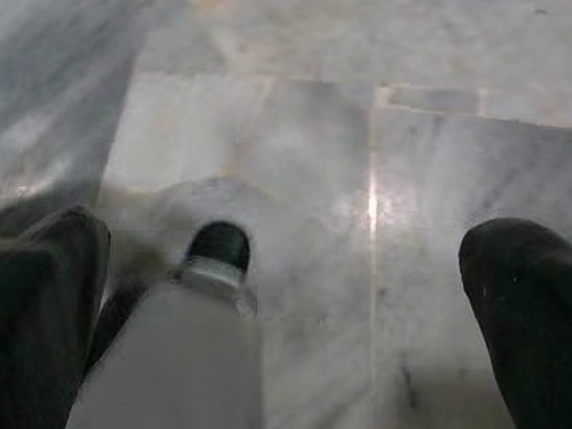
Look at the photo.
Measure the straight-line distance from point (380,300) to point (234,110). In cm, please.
26.5 cm
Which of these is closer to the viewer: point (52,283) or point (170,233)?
Point (52,283)
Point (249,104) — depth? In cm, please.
61.0 cm
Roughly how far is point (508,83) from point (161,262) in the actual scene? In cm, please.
43.3 cm
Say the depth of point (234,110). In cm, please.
60.9 cm
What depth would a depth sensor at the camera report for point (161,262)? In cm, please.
60.6 cm
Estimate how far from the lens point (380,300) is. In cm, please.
62.9 cm
